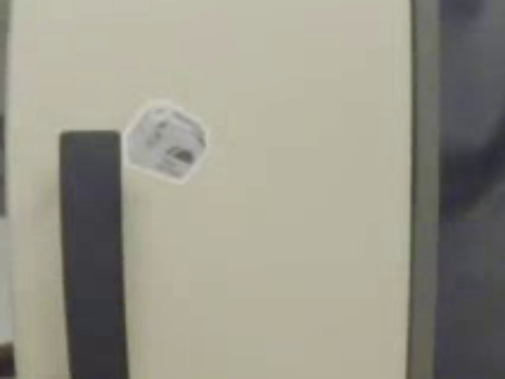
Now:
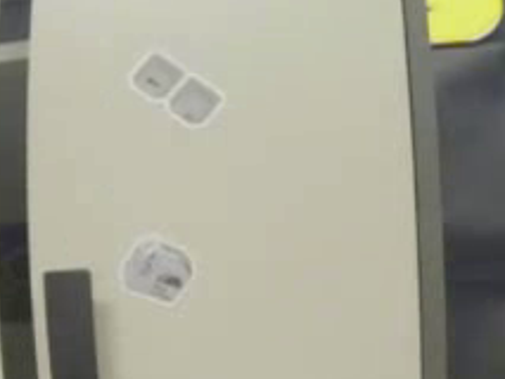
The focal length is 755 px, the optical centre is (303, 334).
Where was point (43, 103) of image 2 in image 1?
out of view
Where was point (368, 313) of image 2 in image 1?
[365, 208]
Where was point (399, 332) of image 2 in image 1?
[394, 228]
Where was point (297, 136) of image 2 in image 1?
[303, 29]
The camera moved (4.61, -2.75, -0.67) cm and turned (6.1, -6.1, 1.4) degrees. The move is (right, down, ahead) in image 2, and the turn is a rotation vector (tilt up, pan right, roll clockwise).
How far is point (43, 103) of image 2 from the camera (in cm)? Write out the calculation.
In image 1: out of view, so can't triangulate
Estimated depth ≈ 45.9 cm
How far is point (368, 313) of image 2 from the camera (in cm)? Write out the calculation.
In image 1: (365, 208)
Lens distortion: too large to triangulate
Estimated depth ≈ 47.9 cm
